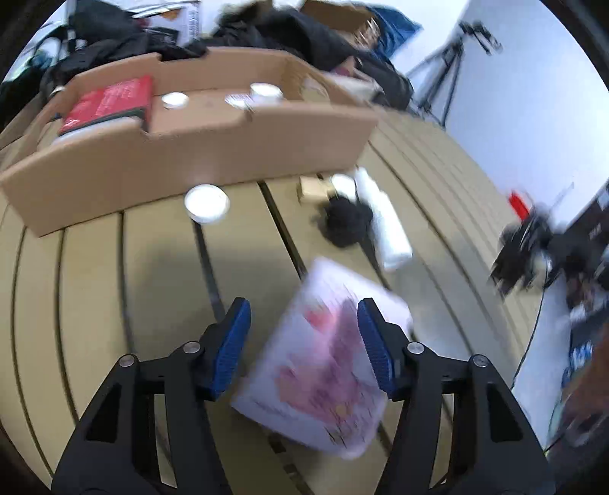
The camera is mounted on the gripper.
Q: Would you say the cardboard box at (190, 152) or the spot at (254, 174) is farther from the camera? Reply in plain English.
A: Of the two, the cardboard box at (190, 152) and the spot at (254, 174), the farther is the spot at (254, 174).
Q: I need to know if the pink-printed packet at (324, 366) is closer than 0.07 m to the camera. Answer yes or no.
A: No.
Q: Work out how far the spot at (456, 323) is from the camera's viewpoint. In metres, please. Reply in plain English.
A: Seen from the camera, the spot at (456, 323) lies at a depth of 0.171 m.
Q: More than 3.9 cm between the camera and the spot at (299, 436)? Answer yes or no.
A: Yes.
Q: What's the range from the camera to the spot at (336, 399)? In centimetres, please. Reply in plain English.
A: The spot at (336, 399) is at a depth of 10.8 cm.
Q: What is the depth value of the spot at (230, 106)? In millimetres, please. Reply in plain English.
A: Along the camera's viewing axis, the spot at (230, 106) is 244 mm out.
